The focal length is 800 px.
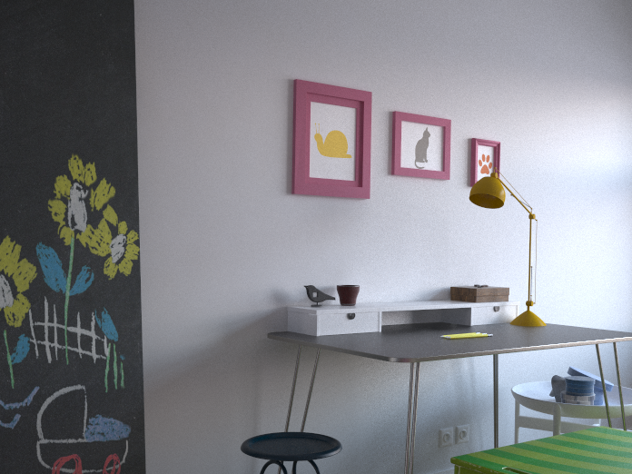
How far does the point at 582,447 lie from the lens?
8.72ft

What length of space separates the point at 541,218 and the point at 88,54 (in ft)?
7.71

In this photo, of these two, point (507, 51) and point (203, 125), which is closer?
point (203, 125)

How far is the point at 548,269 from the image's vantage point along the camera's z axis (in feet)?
13.1

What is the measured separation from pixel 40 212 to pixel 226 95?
0.83 meters

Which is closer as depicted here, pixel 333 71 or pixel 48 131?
pixel 48 131

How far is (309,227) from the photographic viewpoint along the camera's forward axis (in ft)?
10.4

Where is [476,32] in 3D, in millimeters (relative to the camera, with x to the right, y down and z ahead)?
(741, -945, 3699)

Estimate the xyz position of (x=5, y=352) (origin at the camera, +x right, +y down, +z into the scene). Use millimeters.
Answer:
(-893, 335, 2377)

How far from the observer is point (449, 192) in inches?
142

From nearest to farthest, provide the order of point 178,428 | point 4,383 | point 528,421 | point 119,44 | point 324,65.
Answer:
point 4,383
point 119,44
point 178,428
point 324,65
point 528,421

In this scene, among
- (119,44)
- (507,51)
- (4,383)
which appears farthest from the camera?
(507,51)

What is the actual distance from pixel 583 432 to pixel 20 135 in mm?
2153

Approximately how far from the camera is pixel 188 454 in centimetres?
287

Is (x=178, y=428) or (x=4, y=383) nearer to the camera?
(x=4, y=383)

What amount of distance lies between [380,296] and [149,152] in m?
1.15

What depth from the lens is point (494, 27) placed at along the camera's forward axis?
12.4ft

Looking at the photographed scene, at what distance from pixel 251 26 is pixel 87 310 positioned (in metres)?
1.21

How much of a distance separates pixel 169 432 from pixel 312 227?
94 cm

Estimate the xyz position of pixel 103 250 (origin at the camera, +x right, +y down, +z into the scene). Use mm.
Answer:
(-662, 42, 2570)

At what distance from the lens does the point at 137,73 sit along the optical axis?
277 cm

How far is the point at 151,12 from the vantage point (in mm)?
2794

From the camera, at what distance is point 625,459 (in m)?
2.50
